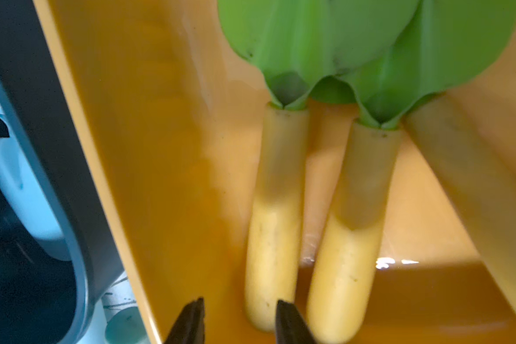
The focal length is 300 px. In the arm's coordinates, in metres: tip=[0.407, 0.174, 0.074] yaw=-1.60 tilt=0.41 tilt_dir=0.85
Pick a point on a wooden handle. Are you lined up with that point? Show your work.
Wooden handle: at (275, 235)
Spot straight below the gripper: (269, 265)
Gap right in the picture: about 0.003 m
Gap up in the picture: about 0.013 m
Picture right, in the arm's axes = (cos(yaw), sin(yaw)) = (cos(-1.60), sin(-1.60)) = (-0.029, -1.000)
Picture up, in the arm's axes = (-sin(yaw), cos(yaw)) = (1.000, -0.029)
Move = gap right * picture right + gap up * picture up = 0.003 * (-0.029, -1.000) + 0.013 * (1.000, -0.029) = (0.013, -0.003) m
Goal = tip + move = (0.407, 0.174) + (0.013, -0.003) = (0.420, 0.171) m
Distance to move = sqrt(0.013^2 + (-0.003)^2) = 0.013 m
Lined up (within 0.02 m)? 0.013 < 0.02, so yes
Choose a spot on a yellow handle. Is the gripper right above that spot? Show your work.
Yellow handle: at (348, 251)
Spot straight below the gripper: (269, 265)
Gap right in the picture: about 0.031 m
Gap up in the picture: about 0.012 m
Picture right, in the arm's axes = (cos(yaw), sin(yaw)) = (cos(-1.60), sin(-1.60)) = (-0.029, -1.000)
Picture up, in the arm's axes = (-sin(yaw), cos(yaw)) = (1.000, -0.029)
Move = gap right * picture right + gap up * picture up = 0.031 * (-0.029, -1.000) + 0.012 * (1.000, -0.029) = (0.011, -0.031) m
Goal = tip + move = (0.407, 0.174) + (0.011, -0.031) = (0.418, 0.143) m
Distance to move = sqrt(0.011^2 + (-0.031)^2) = 0.033 m
Lined up (within 0.02 m)? 0.033 >= 0.02, so no
